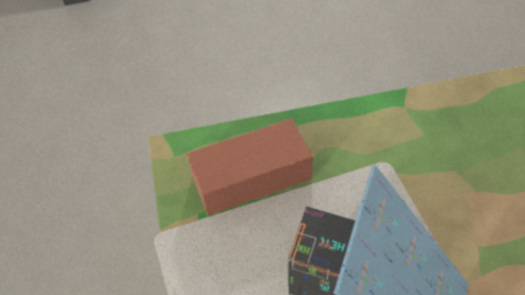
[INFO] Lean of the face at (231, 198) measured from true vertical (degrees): 0 deg
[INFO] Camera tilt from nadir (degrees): 35 deg
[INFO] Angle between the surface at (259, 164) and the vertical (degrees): 90 deg
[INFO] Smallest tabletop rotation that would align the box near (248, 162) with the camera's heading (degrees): 71 deg
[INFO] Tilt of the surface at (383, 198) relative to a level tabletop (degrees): 55 deg
